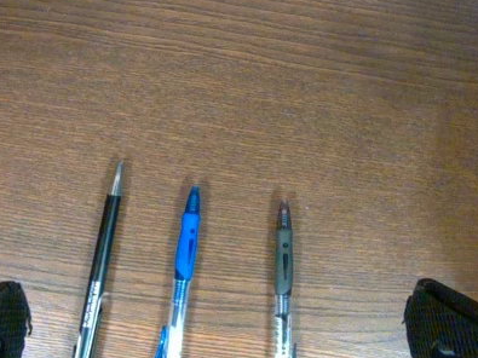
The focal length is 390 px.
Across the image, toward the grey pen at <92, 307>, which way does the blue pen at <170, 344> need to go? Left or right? left
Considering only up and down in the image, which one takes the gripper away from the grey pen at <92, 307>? up
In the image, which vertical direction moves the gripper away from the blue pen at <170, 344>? up
